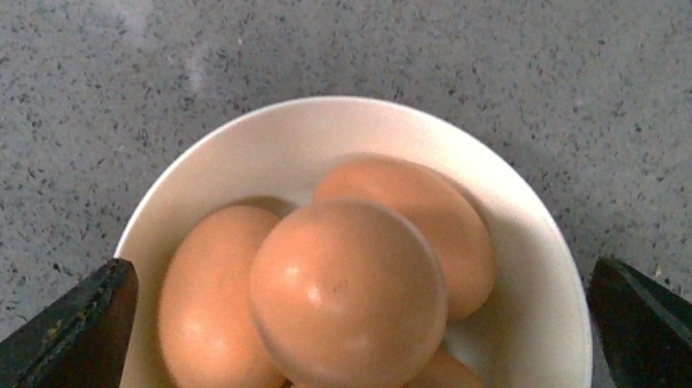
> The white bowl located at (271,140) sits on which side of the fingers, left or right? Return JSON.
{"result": "left"}
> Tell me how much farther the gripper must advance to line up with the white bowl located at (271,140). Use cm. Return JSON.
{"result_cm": 6.4}
